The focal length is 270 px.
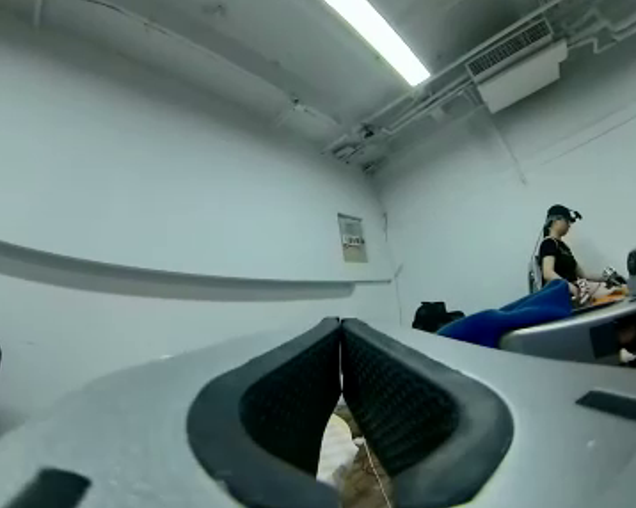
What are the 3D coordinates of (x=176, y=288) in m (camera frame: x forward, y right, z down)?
(1.759, -0.954, 0.264)

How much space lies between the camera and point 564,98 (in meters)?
1.80

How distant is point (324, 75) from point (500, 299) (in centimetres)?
286.0

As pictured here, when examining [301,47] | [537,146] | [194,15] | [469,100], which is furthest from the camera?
[469,100]

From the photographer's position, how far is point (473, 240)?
2610 mm

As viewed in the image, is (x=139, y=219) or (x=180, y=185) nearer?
(x=139, y=219)

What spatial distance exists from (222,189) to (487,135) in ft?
9.27

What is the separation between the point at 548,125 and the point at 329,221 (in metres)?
2.57

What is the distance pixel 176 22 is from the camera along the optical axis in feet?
4.60

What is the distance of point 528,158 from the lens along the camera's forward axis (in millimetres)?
2161

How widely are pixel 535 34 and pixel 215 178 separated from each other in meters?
3.01

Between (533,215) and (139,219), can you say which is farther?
(533,215)

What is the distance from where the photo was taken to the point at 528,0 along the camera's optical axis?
131.7 cm

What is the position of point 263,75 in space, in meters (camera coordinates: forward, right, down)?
(1.942, -0.501, -1.513)

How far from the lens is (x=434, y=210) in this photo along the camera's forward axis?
2.94 metres

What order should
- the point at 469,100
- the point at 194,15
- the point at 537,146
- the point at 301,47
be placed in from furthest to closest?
the point at 469,100
the point at 537,146
the point at 301,47
the point at 194,15

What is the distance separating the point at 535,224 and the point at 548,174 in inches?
20.71

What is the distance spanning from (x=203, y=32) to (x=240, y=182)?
50.32 inches

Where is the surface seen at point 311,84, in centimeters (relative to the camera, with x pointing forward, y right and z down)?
(228.7, -8.4, -167.0)

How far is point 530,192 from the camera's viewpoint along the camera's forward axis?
85.70 inches

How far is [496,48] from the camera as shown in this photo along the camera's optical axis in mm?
1572

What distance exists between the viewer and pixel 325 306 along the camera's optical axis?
2627 millimetres

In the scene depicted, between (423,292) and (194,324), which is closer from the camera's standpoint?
(194,324)
